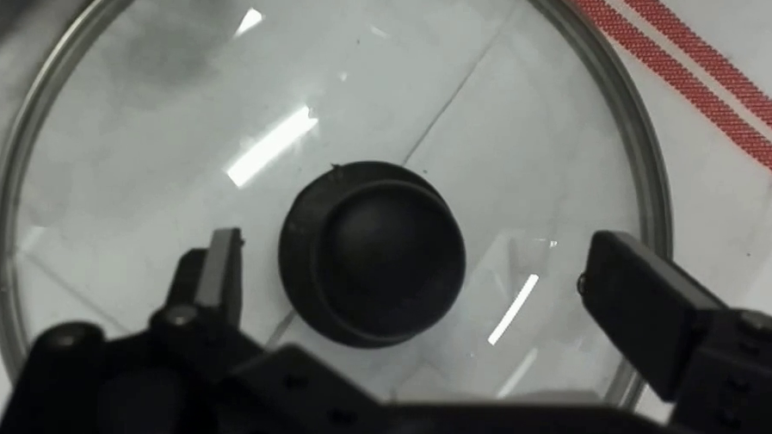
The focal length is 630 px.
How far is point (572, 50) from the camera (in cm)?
25.2
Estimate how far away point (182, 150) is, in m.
0.236
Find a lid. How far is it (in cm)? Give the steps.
Position in the image: (331, 77)
Endpoints: (15, 123), (663, 172)
Span in pixels = √((663 - 15)² + (172 - 123)²) = 650 px
Actual span ≈ 24.5 cm
Distance from the camera = focal length × actual span / span in pixels = 630 × 24.5 / 650 = 23.7 cm
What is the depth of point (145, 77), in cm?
23.5
